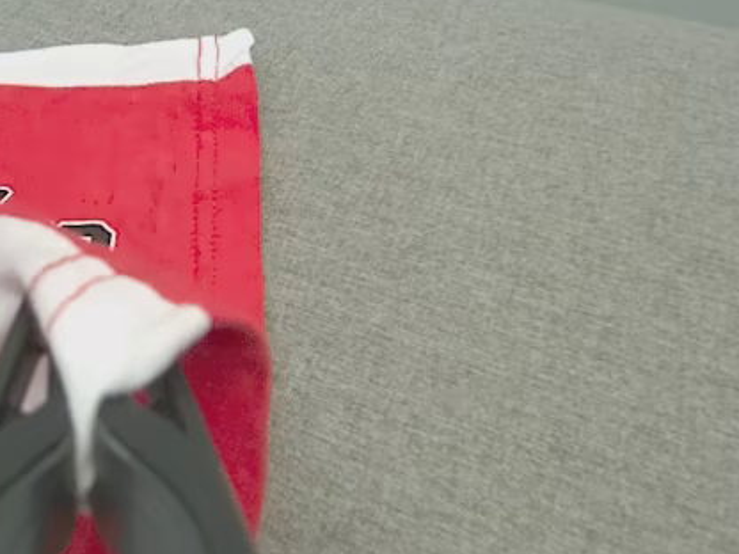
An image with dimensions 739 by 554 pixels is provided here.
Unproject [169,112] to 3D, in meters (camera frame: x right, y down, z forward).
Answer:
(-0.057, -0.048, 0.256)

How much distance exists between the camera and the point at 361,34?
30.3cm

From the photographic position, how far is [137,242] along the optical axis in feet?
0.735

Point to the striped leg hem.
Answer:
(98,331)

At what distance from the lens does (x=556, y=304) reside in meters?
0.236

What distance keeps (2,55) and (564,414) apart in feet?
0.625

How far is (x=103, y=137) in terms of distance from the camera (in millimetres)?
247

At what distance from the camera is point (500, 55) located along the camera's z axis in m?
0.304

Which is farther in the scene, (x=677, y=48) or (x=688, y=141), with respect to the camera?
(x=677, y=48)

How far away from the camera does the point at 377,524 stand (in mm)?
194

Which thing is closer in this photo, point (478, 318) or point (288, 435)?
point (288, 435)

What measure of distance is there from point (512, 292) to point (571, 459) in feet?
0.144

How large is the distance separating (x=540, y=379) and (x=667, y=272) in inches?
1.88

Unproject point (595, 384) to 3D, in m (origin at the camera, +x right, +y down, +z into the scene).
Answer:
(0.047, 0.023, 0.223)

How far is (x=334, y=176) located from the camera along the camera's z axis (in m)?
0.254

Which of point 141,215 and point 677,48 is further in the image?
point 677,48

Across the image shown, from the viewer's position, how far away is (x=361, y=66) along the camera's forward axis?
29.1 centimetres

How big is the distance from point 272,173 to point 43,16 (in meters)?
0.113
